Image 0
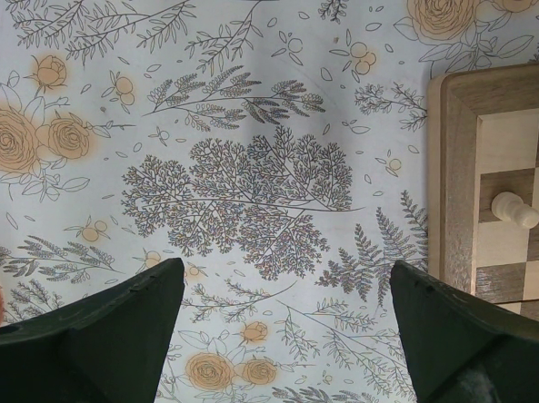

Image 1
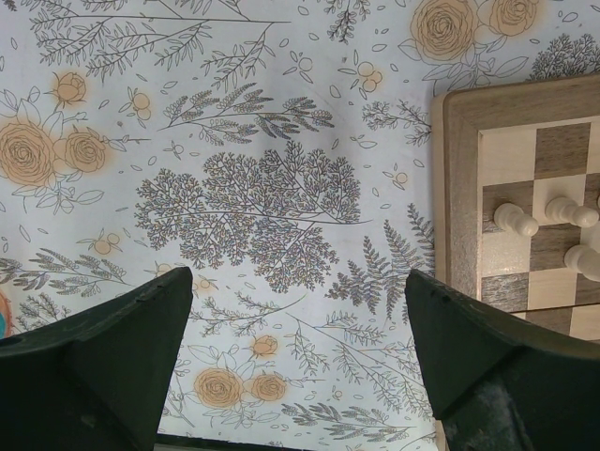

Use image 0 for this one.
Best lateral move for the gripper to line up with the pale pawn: right.
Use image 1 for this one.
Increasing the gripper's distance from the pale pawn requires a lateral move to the left.
